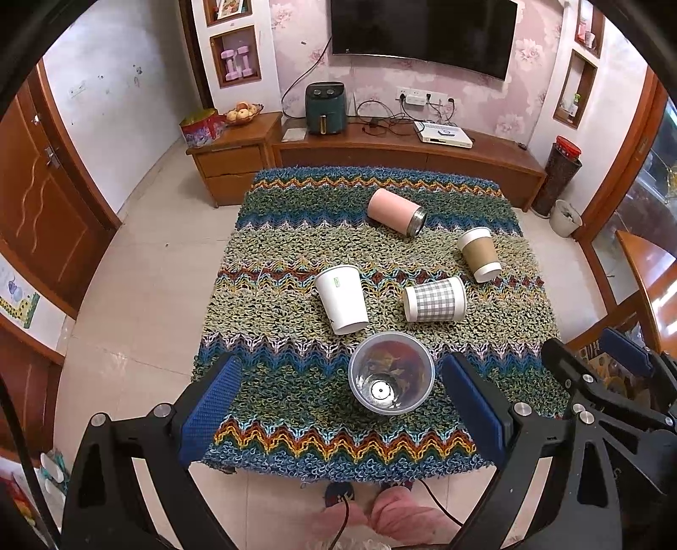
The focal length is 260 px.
- On a slide of this picture viewed from its reverse side, which way from the white paper cup at pixel x=339, y=287 is the tan paper cup at pixel x=476, y=245, right or left?
= left
- In a per-half count of items, which half's total, right or left, does the tan paper cup at pixel x=476, y=245 not add to?
= left
